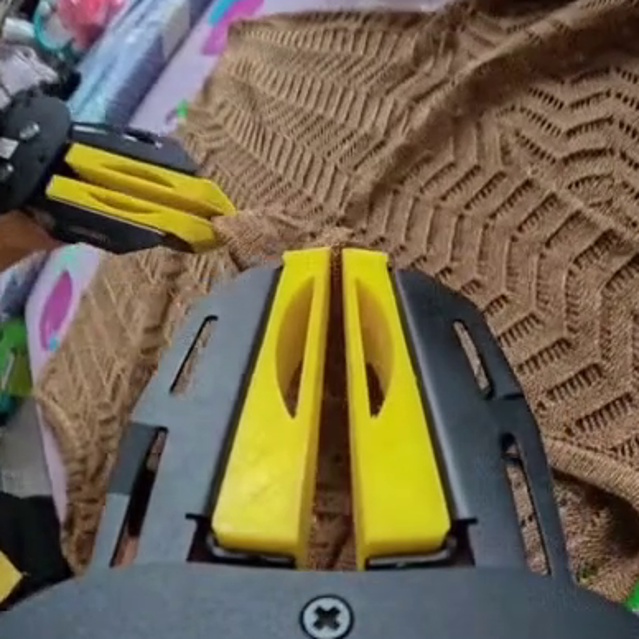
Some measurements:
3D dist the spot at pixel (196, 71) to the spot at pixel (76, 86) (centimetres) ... 68.1
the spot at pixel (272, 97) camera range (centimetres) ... 43.2
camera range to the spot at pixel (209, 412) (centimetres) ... 7.8
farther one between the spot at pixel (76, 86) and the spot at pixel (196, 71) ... spot at pixel (76, 86)
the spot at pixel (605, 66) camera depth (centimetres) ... 22.0
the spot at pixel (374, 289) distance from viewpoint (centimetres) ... 10.4
